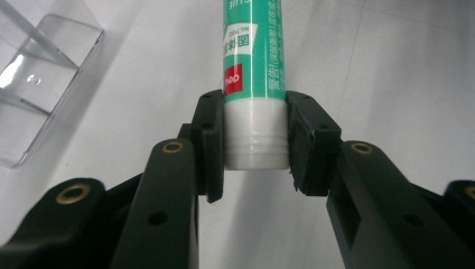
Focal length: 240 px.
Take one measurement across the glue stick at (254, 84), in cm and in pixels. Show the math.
Real span ≈ 2.2 cm
Opposite edges: (225, 85), (284, 83)
Apparent span = √((284 - 225)² + (85 - 83)²) = 59 px
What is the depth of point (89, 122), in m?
0.180
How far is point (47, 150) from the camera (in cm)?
17.3
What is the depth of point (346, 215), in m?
0.067
